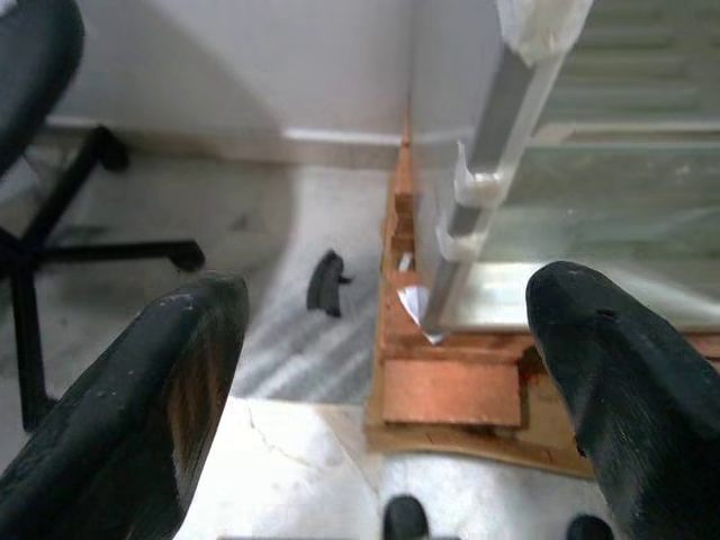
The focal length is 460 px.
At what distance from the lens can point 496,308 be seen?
548mm

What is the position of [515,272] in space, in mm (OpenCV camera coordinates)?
(186, 2, 565)

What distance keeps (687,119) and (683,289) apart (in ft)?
0.903

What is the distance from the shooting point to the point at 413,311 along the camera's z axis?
0.581 meters

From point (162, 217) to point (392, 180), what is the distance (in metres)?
0.463

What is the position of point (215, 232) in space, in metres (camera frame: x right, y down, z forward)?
(-0.291, -0.075, 0.890)

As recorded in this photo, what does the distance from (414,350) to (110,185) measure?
0.718 m

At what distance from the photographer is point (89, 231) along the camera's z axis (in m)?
0.897

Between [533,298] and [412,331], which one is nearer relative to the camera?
[533,298]

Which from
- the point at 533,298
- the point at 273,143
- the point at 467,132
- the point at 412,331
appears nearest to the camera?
the point at 533,298

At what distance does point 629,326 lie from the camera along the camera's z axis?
6.8 cm

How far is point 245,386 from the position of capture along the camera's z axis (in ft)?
2.506

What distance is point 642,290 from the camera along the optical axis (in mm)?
554

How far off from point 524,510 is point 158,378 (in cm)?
73.7

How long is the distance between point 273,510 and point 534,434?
409mm

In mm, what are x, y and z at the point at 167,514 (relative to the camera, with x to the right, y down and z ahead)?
(-28, 35, 65)

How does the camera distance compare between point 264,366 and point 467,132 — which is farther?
point 264,366

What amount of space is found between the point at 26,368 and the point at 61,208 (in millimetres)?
295

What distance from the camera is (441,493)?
67.7 centimetres

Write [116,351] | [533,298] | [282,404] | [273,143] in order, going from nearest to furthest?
[116,351] < [533,298] < [282,404] < [273,143]

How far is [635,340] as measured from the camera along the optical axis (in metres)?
0.066

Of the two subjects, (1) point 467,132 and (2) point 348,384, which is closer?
(1) point 467,132

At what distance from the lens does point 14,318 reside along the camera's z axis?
2.523 ft
